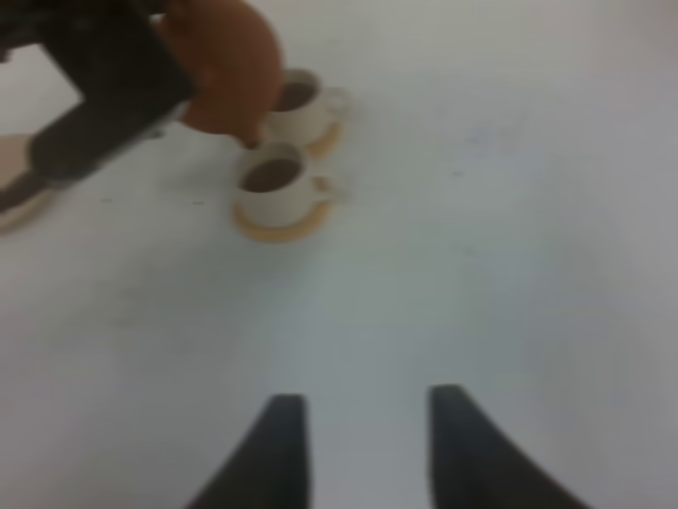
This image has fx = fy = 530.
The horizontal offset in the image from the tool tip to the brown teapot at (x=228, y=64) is 8 cm left.
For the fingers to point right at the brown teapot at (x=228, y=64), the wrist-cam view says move up.
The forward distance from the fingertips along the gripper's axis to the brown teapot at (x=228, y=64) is 30 cm.
